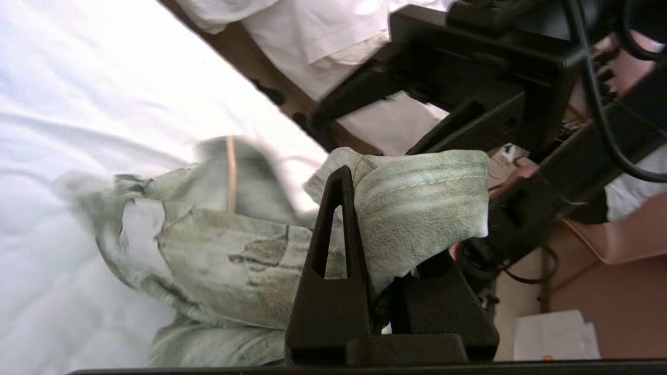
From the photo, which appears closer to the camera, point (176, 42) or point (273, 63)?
point (176, 42)

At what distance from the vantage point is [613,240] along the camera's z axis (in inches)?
51.80

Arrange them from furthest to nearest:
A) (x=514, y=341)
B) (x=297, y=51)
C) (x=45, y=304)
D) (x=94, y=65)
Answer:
(x=514, y=341) → (x=297, y=51) → (x=94, y=65) → (x=45, y=304)

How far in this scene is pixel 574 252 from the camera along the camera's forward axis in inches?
62.57

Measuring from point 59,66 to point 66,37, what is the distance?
60mm

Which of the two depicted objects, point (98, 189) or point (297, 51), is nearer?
point (98, 189)

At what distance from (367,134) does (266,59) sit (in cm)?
44.0

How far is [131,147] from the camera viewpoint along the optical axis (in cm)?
46.5

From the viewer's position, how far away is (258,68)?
3.985 feet

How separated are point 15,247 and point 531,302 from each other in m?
1.87

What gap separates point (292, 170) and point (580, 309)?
1.49m

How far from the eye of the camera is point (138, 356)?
358mm

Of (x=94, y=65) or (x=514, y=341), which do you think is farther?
(x=514, y=341)

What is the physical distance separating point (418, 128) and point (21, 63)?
0.91 meters

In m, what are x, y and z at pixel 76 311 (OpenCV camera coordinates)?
(-0.269, 0.129, 0.352)

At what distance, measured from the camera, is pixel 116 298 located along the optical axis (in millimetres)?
374

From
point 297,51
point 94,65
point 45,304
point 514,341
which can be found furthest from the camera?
point 514,341

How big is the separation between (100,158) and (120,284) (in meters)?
0.17

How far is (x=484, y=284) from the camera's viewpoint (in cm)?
53.6

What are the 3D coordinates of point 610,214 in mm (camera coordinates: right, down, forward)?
(1034, 95, 1241)

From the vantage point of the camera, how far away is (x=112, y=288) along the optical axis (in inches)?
14.83

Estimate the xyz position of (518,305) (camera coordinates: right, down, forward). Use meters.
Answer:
(0.876, 0.549, 1.574)

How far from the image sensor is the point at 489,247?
507 mm
